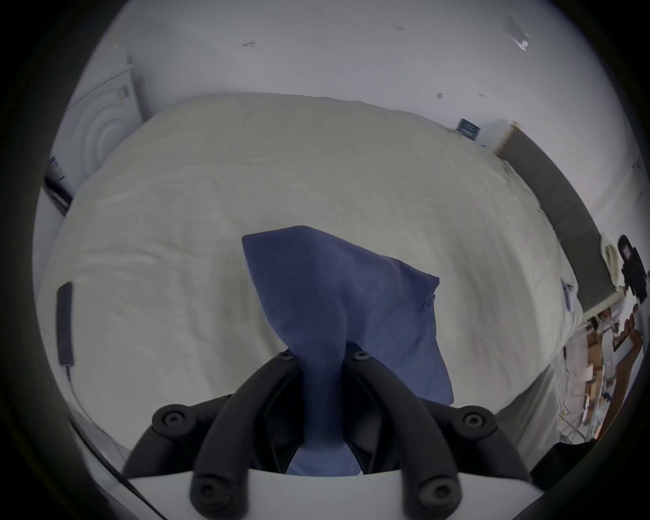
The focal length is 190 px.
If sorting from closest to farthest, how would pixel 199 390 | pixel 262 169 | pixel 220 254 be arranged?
1. pixel 199 390
2. pixel 220 254
3. pixel 262 169

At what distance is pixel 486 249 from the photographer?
33.7 cm

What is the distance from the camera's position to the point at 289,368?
0.083 m

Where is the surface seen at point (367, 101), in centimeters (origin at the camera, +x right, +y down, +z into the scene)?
(21.2, -80.7, 74.1)

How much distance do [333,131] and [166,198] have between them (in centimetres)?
43.2

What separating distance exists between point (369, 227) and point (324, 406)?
0.846ft

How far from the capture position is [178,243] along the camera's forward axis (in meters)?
0.226

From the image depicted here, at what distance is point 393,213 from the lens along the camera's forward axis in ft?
1.048

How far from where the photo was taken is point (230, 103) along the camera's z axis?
1.659 feet

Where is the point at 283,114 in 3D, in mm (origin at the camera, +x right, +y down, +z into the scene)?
(-128, -448, 471)

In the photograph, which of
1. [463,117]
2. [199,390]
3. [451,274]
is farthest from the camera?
[463,117]

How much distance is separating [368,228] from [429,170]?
319 mm

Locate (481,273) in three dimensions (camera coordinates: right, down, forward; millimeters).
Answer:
(310, 26, 301)

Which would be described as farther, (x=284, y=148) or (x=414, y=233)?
(x=284, y=148)

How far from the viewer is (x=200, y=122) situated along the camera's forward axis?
39.8cm

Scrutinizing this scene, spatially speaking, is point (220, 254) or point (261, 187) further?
point (261, 187)

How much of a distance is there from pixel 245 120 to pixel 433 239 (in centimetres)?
56.7

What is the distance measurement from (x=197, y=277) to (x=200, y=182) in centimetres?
18.6

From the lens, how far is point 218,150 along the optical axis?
33.0 centimetres

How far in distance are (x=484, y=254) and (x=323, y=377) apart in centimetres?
43.2

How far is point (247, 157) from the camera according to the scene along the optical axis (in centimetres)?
32.9

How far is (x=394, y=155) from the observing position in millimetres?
431

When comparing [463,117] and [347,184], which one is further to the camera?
[463,117]
